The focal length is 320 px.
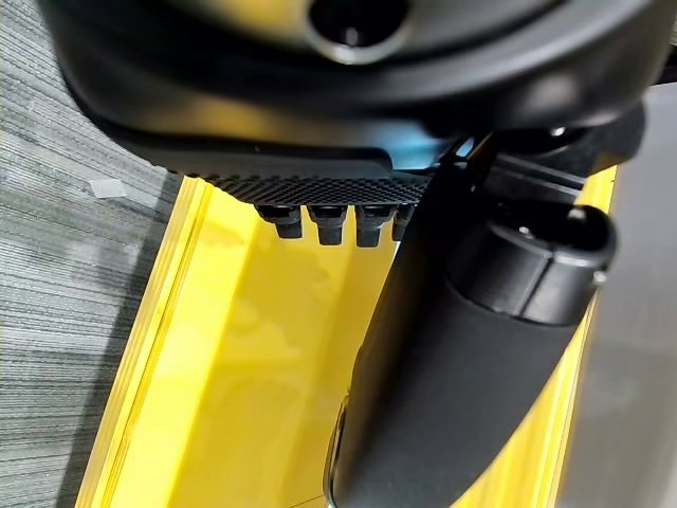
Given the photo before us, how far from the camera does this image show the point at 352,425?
9.0cm

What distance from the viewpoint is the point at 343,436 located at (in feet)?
0.332

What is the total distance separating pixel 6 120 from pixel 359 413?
0.527 metres

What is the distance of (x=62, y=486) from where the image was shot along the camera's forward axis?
43.9 cm

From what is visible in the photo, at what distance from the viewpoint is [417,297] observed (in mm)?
64

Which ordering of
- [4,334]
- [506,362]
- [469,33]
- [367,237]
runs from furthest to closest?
[4,334], [367,237], [506,362], [469,33]

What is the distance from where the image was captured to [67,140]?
0.401 metres

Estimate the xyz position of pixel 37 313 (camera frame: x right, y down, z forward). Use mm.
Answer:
(-398, 60, 401)

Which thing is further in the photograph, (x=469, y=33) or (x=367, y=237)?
(x=367, y=237)

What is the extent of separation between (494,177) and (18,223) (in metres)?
0.534

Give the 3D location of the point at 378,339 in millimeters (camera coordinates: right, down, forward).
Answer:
(6, 18, 78)

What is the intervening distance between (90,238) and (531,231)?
54.0 cm

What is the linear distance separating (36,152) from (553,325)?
550mm

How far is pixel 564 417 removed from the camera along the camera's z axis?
14.9 centimetres

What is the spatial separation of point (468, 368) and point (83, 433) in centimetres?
59.9

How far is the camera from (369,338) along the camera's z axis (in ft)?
0.274

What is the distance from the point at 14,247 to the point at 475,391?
533mm

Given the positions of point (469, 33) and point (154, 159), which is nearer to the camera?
point (469, 33)

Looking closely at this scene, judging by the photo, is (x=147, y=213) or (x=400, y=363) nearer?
(x=400, y=363)

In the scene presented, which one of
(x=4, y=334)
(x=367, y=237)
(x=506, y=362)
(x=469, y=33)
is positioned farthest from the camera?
(x=4, y=334)

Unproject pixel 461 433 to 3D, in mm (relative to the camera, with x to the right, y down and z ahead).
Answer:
(25, 39, 74)

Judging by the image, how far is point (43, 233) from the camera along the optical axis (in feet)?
1.302

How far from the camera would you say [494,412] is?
0.069m
